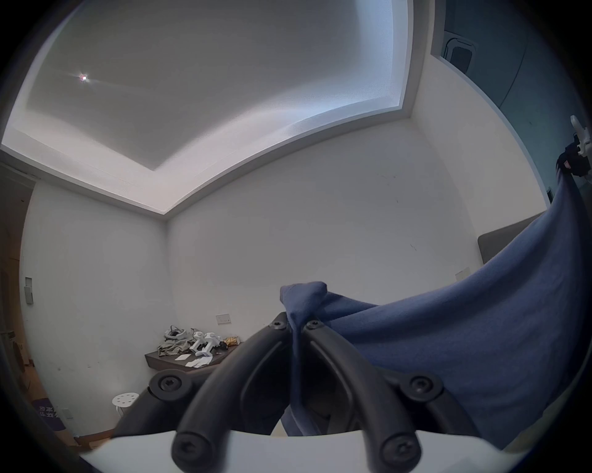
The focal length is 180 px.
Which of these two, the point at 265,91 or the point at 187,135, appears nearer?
the point at 265,91

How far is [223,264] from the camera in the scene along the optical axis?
1.589m

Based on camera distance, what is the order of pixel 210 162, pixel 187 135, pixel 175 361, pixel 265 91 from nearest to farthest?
1. pixel 175 361
2. pixel 265 91
3. pixel 187 135
4. pixel 210 162

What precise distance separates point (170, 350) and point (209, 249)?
111.2 cm

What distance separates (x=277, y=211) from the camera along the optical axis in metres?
1.530

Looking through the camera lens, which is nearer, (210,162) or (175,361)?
(175,361)

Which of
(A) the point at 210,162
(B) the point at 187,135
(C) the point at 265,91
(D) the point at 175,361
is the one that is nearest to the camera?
(D) the point at 175,361

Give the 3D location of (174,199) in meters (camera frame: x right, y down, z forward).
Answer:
(-1.516, -0.474, 1.823)

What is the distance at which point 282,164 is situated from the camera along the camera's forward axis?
1.601 metres

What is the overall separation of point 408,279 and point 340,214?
0.752 meters

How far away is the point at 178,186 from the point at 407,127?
271.2 cm

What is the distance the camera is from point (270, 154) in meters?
1.541

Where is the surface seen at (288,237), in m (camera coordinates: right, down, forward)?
(-0.066, 0.003, 1.458)

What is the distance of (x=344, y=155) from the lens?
1.452 metres

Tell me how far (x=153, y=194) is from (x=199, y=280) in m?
1.296

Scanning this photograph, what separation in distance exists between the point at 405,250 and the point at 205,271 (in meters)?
1.861

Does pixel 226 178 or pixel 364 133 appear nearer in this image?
pixel 364 133

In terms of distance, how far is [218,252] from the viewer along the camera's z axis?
1629 millimetres

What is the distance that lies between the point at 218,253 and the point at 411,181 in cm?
191.4

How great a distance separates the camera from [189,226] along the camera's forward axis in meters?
1.811

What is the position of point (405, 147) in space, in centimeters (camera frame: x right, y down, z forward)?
(102.8, -84.5, 130.3)

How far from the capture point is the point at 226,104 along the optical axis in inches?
45.33

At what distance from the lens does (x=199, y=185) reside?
1754mm
